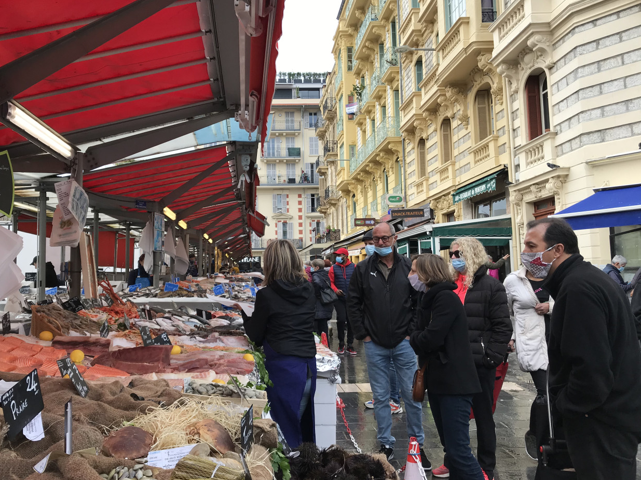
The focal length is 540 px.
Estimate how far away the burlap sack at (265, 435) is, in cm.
237.5
